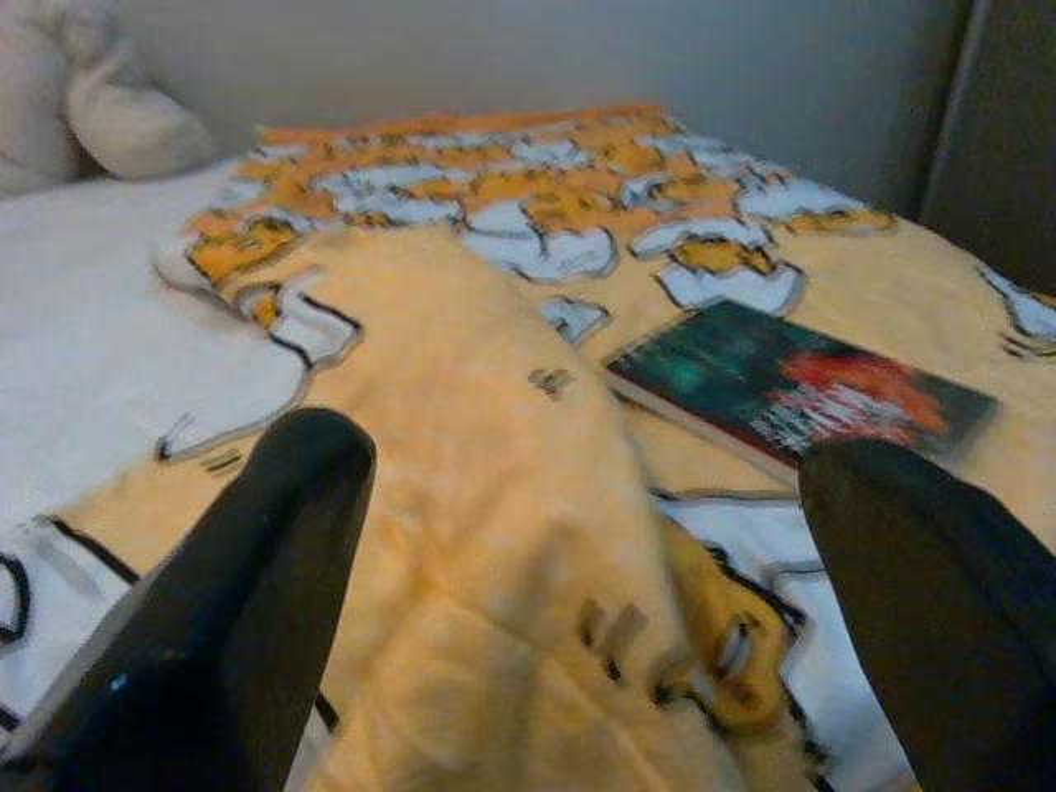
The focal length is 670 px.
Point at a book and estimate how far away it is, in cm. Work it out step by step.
Pixel: (764, 386)
Edge pixels: (632, 344), (954, 463)
Size in pixels = sqrt((954 - 632)**2 + (463 - 344)**2) = 343 px
Actual size ~ 20.6 cm
Depth = focal length * actual size / size in pixels = 670 * 20.6 / 343 = 40.2 cm
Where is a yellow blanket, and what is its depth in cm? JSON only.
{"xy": [537, 634], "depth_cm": 27.7}
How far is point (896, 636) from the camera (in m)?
0.081
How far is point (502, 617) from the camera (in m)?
0.280
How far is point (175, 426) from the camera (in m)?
0.449
